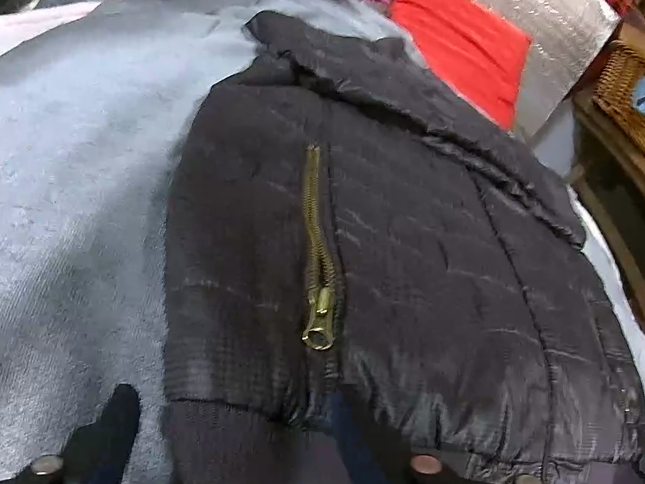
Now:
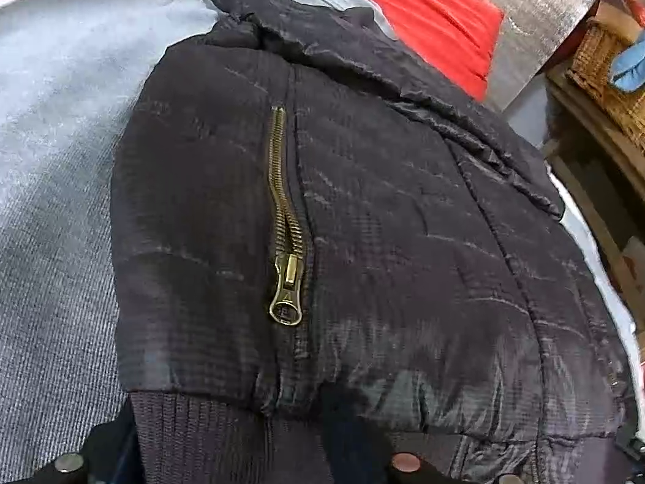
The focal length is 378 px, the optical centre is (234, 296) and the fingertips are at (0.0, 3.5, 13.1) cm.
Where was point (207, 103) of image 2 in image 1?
[250, 143]
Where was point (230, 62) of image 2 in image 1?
[269, 102]
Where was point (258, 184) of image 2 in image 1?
[295, 221]
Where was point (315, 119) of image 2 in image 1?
[348, 156]
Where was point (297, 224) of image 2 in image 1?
[330, 260]
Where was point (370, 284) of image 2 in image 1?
[394, 315]
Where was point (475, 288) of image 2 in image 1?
[489, 320]
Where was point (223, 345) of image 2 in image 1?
[259, 364]
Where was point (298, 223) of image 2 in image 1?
[331, 259]
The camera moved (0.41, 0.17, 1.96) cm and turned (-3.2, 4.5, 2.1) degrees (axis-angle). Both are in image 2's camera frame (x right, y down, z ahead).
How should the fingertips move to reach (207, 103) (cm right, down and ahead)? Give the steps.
Match in image 1: (250, 143)
Lens distortion: too large to triangulate
Depth: about 17.3 cm
Right of the camera: about -1.3 cm
Down from the camera: about -9.8 cm
Offset = (right, down, depth) - fingertips = (-1.3, -9.8, 17.3) - (0.0, 3.5, 13.1) = (-1.3, -13.3, 4.2) cm
If I closed now, would that point be between the fingertips? no
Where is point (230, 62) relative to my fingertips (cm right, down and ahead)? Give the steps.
Match in image 1: (269, 102)
Lens distortion: too large to triangulate
Depth: about 20.5 cm
Right of the camera: about -0.3 cm
Down from the camera: about -14.7 cm
Offset = (right, down, depth) - fingertips = (-0.3, -14.7, 20.5) - (0.0, 3.5, 13.1) = (-0.3, -18.2, 7.4) cm
If I closed now, would that point be between the fingertips? no
